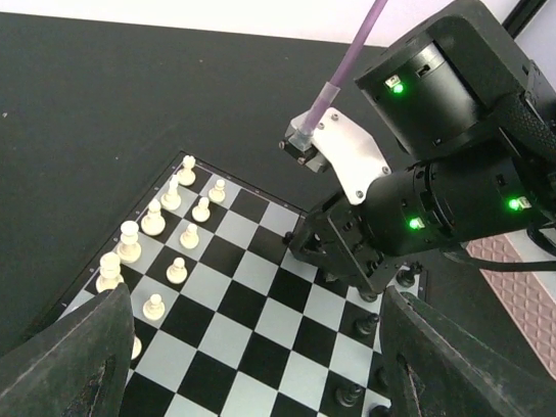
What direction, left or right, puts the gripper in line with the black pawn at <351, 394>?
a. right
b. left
a. right

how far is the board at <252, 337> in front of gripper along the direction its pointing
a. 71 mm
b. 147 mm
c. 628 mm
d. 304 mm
b. 147 mm

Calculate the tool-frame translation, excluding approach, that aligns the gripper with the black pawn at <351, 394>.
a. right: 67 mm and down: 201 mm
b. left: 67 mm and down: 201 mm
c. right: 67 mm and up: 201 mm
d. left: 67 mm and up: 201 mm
a. right: 67 mm and down: 201 mm

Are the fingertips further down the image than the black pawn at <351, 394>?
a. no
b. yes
a. no

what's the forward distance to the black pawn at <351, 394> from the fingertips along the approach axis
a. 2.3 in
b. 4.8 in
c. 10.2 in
b. 4.8 in

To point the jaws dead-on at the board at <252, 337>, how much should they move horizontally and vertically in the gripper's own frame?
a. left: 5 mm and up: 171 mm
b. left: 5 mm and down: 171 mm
b. left: 5 mm and down: 171 mm

